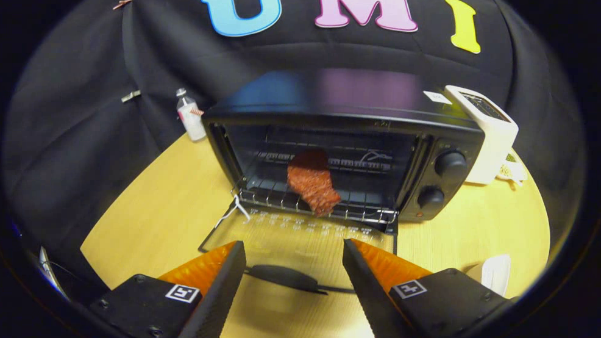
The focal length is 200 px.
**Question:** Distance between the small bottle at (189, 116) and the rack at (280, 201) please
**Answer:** 41.0 cm.

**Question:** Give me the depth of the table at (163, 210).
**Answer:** 34.5 cm.

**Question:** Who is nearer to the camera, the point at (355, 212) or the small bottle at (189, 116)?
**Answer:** The point at (355, 212).

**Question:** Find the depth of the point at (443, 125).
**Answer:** 15.1 cm.

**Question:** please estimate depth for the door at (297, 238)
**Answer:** 27.7 cm.

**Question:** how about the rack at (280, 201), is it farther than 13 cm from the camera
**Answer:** Yes.

